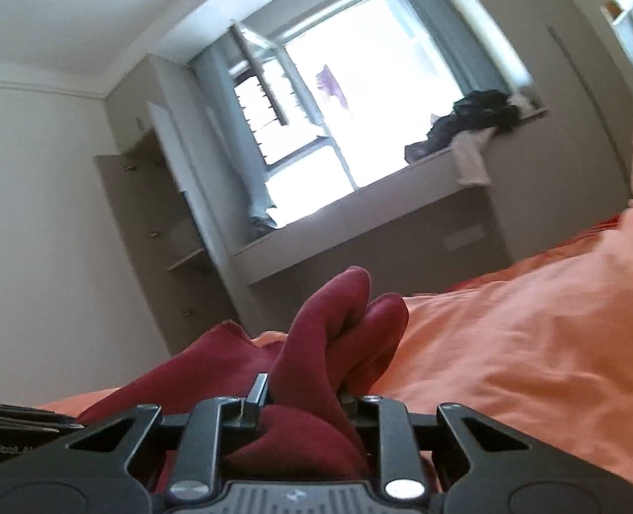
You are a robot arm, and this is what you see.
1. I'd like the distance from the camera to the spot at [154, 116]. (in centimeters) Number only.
189.9
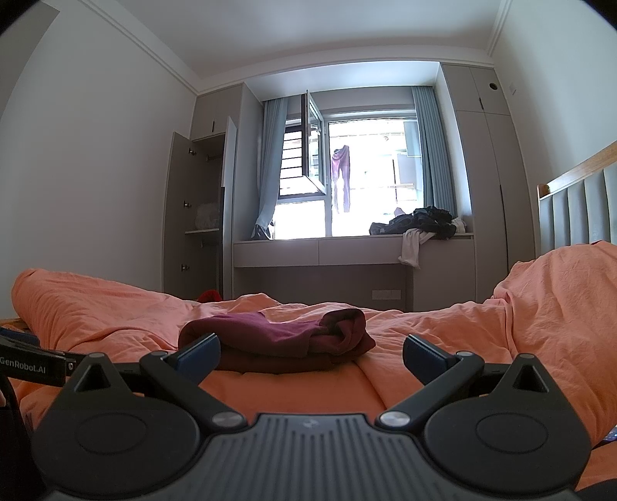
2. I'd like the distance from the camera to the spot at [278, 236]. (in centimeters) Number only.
286.7
